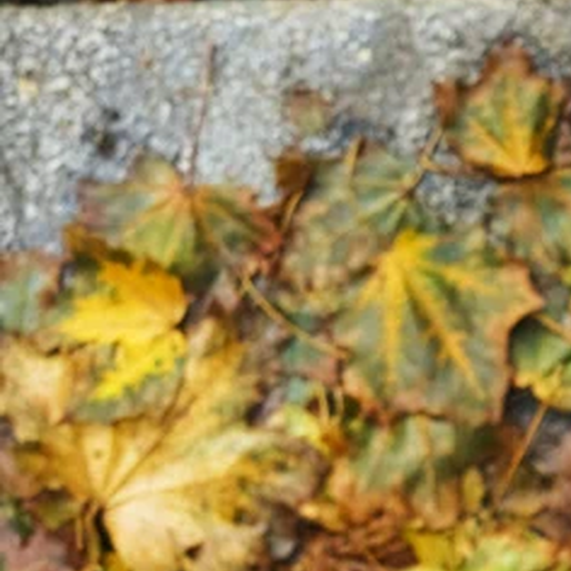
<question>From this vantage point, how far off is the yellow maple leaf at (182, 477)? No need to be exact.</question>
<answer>86 centimeters.</answer>
